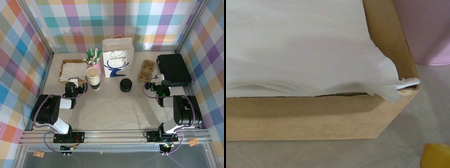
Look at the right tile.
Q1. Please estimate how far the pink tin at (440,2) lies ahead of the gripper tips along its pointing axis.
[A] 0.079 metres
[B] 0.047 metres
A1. A

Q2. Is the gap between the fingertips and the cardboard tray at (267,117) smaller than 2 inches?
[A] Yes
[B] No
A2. A

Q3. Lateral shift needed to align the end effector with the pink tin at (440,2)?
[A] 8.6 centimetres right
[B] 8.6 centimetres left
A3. A

